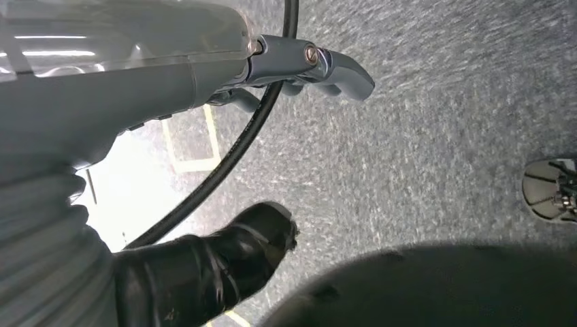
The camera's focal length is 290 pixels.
<question>Please tell me the depth of the point at [444, 62] as seen from the camera.
A) 303 millimetres
B) 75 millimetres
C) 38 millimetres
D) 151 millimetres</question>
<answer>A</answer>
<question>How long would a straight line from the point at [510, 58] to the point at [444, 62] be?
A) 28 millimetres
B) 7 millimetres
C) 56 millimetres
D) 14 millimetres</question>
<answer>C</answer>
<question>Kindly provide the distance between the point at [540, 89] and the point at [452, 112].
A) 73 millimetres
B) 106 millimetres
C) 154 millimetres</question>
<answer>A</answer>
<question>Would you say the point at [510, 58] sits under 600 millimetres away from the camera?
A) Yes
B) No</question>
<answer>A</answer>
<question>Depth difference? the point at [452, 112] vs. the point at [540, 89].
A) 54 millimetres
B) 32 millimetres
C) 19 millimetres</question>
<answer>A</answer>
<question>Need depth of the point at [509, 136] from the camera.
A) 280 millimetres
B) 592 millimetres</question>
<answer>A</answer>
